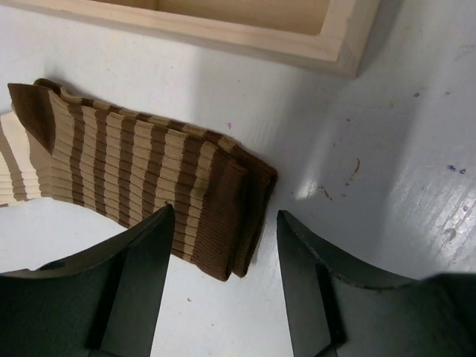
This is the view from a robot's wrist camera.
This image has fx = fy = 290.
measured fingertip distance to the half-rolled brown-and-cream striped cloth sock at (123, 163) (meters): 0.084
